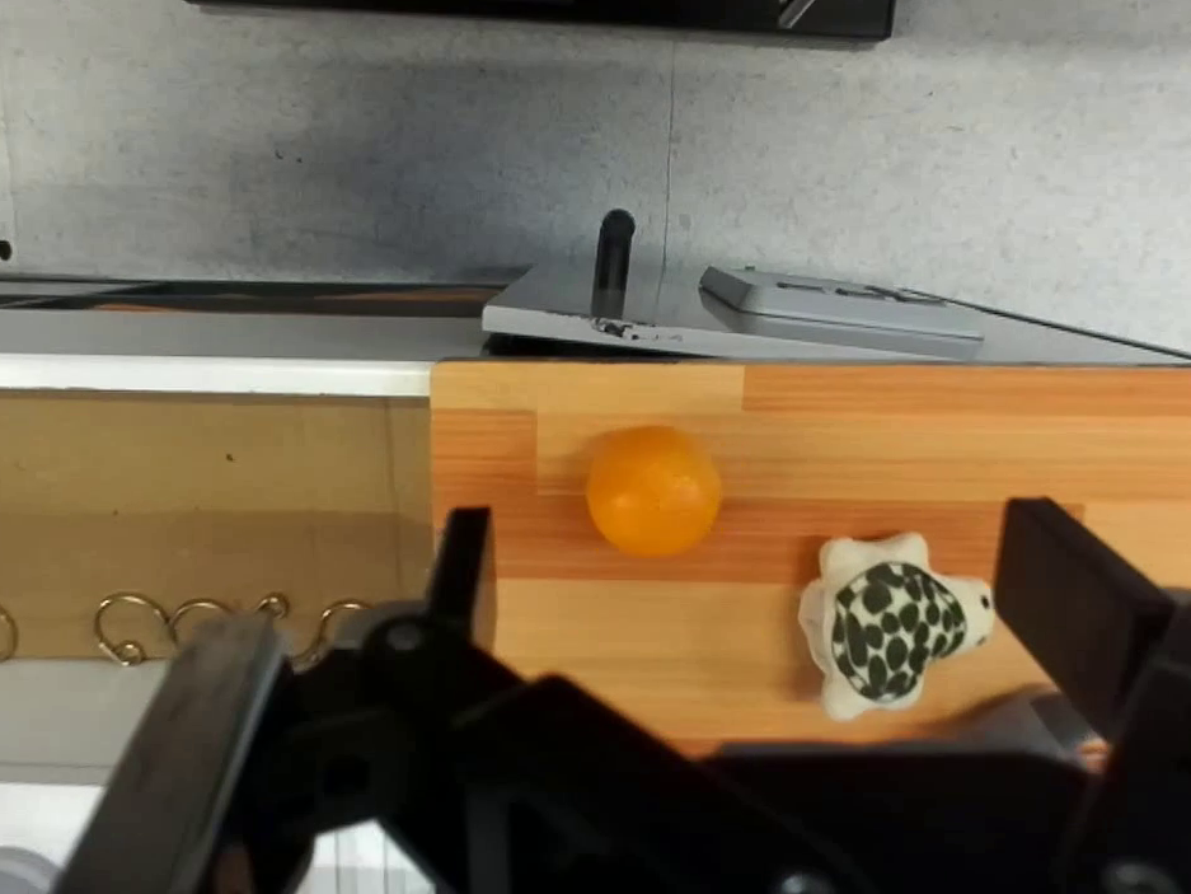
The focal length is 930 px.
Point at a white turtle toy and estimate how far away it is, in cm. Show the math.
Position in the image: (890, 626)
Edges: (879, 539), (917, 701)
Size in the image = √((917 - 879)² + (701 - 539)²) = 166 px
Physical size ≈ 5.3 cm
Depth = focal length · physical size / size in the image = 930 · 5.3 / 166 = 29.7 cm
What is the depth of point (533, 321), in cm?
32.4
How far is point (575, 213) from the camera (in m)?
0.841
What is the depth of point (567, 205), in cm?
83.9
